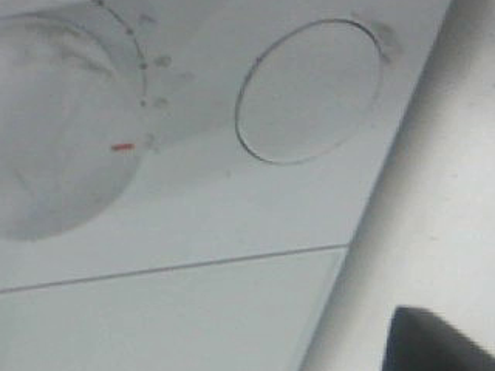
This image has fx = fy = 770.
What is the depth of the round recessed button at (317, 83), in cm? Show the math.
Real span ~ 3.5 cm
Opposite edges: (250, 151), (368, 33)
Span in the image = sqrt((368 - 250)**2 + (151 - 33)**2) = 167 px
Depth = focal length * real span / span in the image = 770 * 3.5 / 167 = 16.1 cm
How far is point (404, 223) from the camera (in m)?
0.20
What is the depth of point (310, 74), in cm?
16.1
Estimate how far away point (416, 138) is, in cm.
20.0
